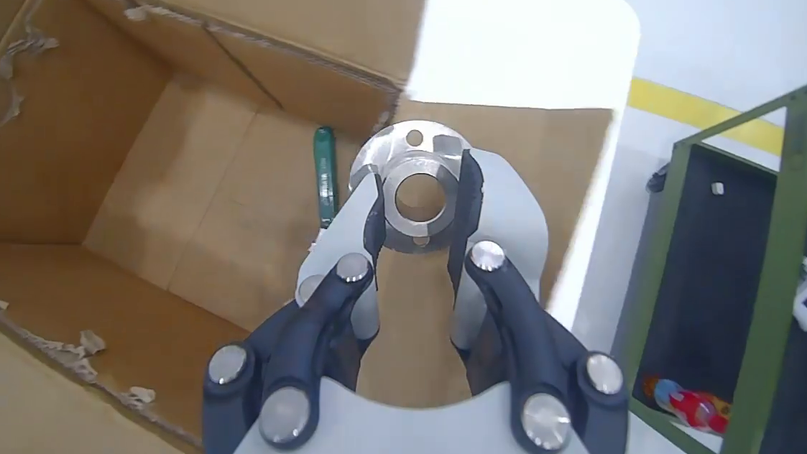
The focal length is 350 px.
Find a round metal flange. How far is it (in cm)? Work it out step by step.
Location: (409, 148)
Edges: (390, 248), (418, 121)
Span in the image = √((418 − 390)² + (248 − 121)²) = 130 px
True span ≈ 5.2 cm
Distance from the camera = focal length × true span / span in the image = 350 × 5.2 / 130 = 14.0 cm
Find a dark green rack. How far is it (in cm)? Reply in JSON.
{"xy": [706, 317], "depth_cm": 79.8}
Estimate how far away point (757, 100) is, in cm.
104.3
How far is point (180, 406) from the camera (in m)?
0.20
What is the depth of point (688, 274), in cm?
81.7
